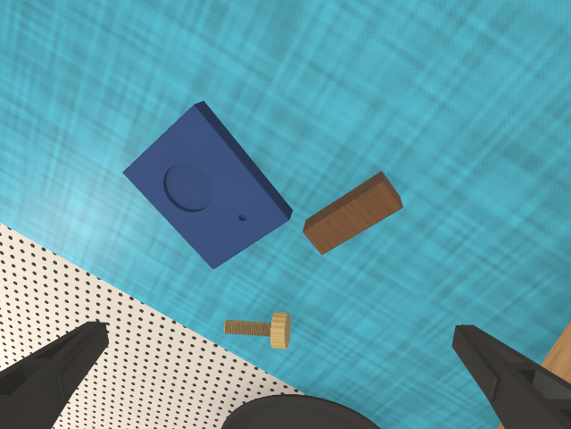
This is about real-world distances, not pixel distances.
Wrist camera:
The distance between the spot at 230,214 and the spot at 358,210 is 7.4 cm.
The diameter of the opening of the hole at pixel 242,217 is 0.5 cm.
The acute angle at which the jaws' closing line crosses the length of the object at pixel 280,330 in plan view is 5°.
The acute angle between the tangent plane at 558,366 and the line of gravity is 0°.
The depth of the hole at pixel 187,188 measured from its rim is 0.4 cm.
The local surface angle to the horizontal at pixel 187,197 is 0°.
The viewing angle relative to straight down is 27°.
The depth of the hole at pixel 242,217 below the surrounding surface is 0.3 cm.
